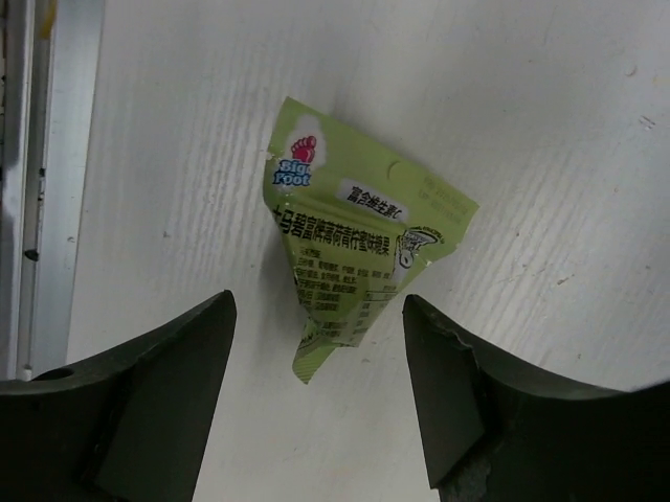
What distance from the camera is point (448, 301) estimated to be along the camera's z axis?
17.5 cm

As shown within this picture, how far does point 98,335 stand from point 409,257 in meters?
0.14

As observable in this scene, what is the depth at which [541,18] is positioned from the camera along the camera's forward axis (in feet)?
0.46

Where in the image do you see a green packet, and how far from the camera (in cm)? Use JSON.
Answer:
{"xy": [356, 263], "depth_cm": 13.6}

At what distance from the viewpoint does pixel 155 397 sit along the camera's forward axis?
0.277 ft

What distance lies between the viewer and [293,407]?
19.4 centimetres

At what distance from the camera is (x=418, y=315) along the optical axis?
12.4 cm

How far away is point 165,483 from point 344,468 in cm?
13.3

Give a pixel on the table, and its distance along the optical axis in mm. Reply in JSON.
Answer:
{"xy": [544, 124], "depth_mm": 152}

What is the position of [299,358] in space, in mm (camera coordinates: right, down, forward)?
(-14, 39, 159)

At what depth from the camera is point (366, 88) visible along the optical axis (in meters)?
0.15

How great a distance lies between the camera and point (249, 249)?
0.562ft

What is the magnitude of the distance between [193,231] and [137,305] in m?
0.04

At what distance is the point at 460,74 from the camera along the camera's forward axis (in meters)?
0.15

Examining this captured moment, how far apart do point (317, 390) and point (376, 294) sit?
0.07 meters

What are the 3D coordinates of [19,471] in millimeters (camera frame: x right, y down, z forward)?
(-41, 28, 53)

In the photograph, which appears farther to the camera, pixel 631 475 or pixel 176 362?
pixel 176 362

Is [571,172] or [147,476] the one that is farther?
[571,172]

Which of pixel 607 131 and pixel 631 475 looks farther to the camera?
pixel 607 131
